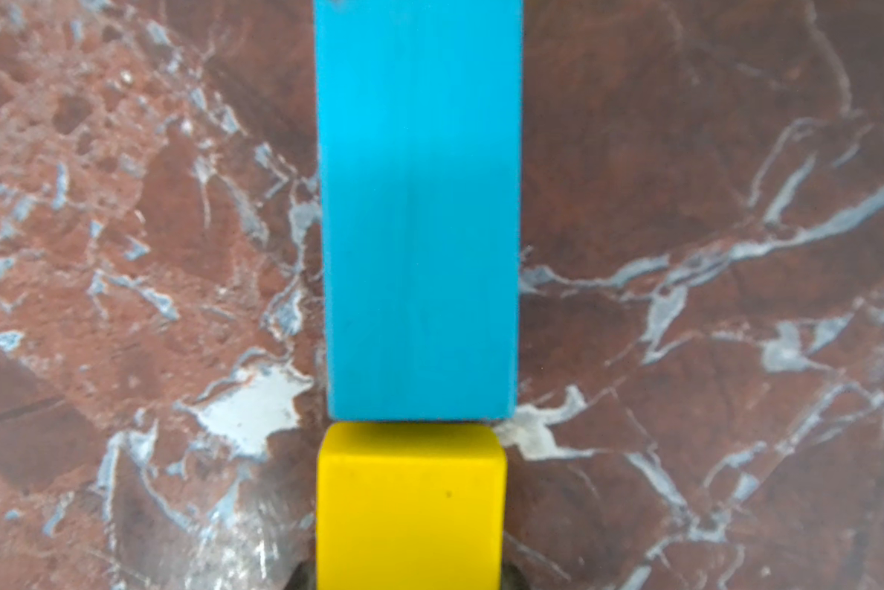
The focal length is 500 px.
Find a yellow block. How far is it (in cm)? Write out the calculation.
Pixel: (411, 481)
Edges: (317, 580), (499, 582)
Size in pixels = √((499 − 317)² + (582 − 580)²) = 182 px
True size ≈ 2.9 cm
Distance from the camera = focal length × true size ÷ size in pixels = 500 × 2.9 ÷ 182 = 8.0 cm
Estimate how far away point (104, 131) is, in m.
0.087
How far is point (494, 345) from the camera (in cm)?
7.6
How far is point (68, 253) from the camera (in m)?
0.090
